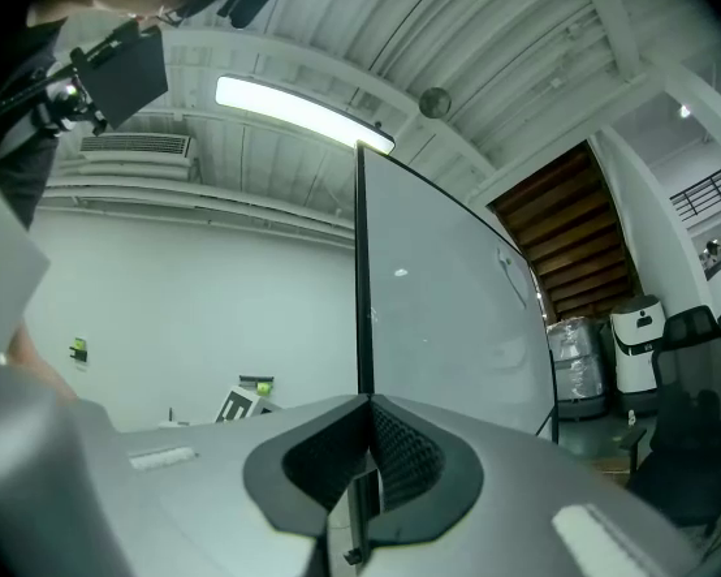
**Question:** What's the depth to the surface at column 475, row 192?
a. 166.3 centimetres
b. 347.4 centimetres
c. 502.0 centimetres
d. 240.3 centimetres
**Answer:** a

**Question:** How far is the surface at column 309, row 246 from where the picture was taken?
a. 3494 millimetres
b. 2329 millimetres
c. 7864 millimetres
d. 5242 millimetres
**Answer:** b

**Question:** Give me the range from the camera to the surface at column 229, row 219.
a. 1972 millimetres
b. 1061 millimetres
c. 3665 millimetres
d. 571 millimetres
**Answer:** a

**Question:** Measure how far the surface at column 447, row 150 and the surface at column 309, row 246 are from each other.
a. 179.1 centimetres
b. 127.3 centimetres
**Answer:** a

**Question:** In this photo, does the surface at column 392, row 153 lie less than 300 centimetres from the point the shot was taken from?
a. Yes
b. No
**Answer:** a

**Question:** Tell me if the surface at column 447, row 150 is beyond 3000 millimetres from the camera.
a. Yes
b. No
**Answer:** b

